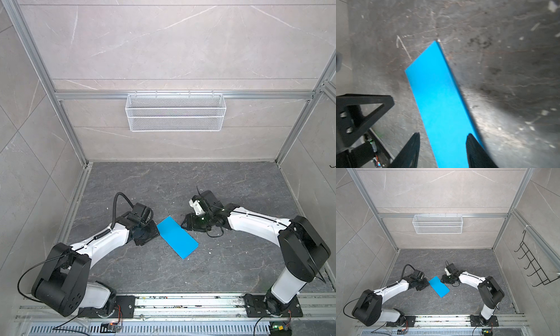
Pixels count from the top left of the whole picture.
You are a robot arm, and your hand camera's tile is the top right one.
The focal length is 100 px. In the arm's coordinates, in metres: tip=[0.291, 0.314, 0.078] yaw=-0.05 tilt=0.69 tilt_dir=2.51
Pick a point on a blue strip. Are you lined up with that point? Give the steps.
Blue strip: at (439, 97)
Spot straight below the gripper: (464, 115)
Offset right in the image ≈ -0.045 m
Offset up in the image ≈ 0.018 m
Image right, in the arm's axes = (cos(yaw), sin(yaw)) = (cos(-0.05), sin(-0.05)) = (0.999, -0.050)
Image up, in the arm's axes = (-sin(yaw), cos(yaw)) = (0.050, 0.999)
Move = offset right · image right + offset up · image up = -0.045 · (0.999, -0.050) + 0.018 · (0.050, 0.999) = (-0.044, 0.020) m
Target = tip + move = (0.291, 0.314) + (-0.044, 0.020) = (0.247, 0.334) m
Distance to move = √((-0.044)² + 0.020²) = 0.048 m
Lined up (within 0.02 m)? 0.048 ≥ 0.02, so no
